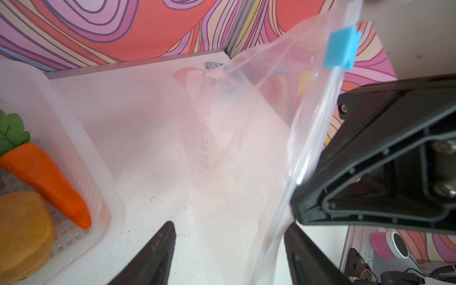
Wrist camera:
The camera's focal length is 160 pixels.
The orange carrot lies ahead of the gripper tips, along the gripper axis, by 11 centimetres.
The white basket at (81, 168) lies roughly 22 centimetres from the fingertips.
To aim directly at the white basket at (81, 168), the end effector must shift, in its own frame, down.
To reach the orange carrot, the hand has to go left.
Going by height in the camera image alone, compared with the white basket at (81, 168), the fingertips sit lower.
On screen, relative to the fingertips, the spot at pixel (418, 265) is lower.
